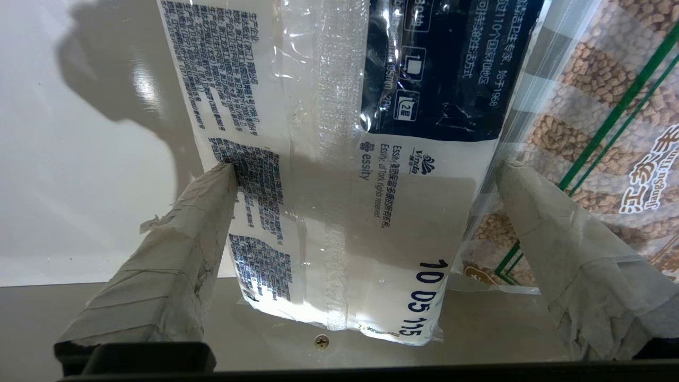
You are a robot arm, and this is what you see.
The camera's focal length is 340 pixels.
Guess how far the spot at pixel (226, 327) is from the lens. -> Approx. 19.1 centimeters.
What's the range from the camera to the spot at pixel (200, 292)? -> Approx. 8.2 centimeters.
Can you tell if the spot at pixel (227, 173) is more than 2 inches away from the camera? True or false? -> True.
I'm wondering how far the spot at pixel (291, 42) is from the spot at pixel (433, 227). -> Approx. 6.3 centimeters.
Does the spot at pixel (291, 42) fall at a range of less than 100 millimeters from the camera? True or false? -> True.
